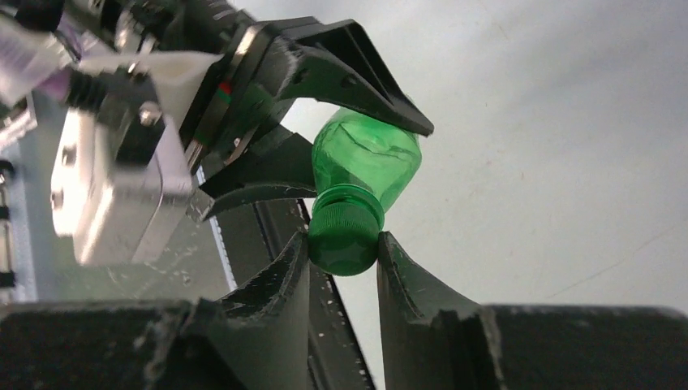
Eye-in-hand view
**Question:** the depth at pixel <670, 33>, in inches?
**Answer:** 14.1 inches

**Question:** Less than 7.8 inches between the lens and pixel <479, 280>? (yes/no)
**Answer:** no

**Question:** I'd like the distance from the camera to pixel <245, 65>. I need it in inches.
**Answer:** 4.9 inches

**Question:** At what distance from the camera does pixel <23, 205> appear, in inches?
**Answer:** 23.3 inches

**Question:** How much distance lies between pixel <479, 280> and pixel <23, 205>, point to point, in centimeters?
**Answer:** 73.1 centimeters

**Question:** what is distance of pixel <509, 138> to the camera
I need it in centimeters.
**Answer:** 38.5 centimeters

